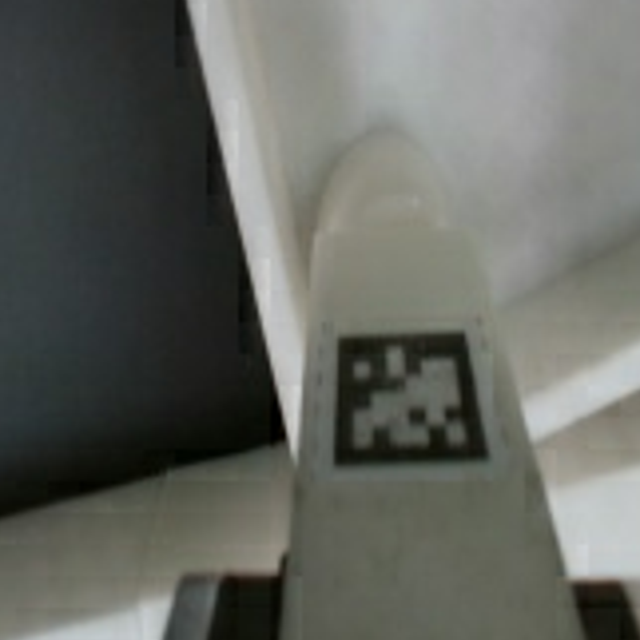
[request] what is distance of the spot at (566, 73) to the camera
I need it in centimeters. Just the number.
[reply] 14.1
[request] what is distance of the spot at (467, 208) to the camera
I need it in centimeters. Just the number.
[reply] 14.8
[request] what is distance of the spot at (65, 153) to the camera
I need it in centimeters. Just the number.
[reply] 14.8
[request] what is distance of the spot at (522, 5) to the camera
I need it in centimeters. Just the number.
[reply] 13.7
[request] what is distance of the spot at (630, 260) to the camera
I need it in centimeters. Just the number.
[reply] 15.1
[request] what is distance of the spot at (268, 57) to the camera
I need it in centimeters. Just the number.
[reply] 14.1
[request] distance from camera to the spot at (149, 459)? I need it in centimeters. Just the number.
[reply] 16.8
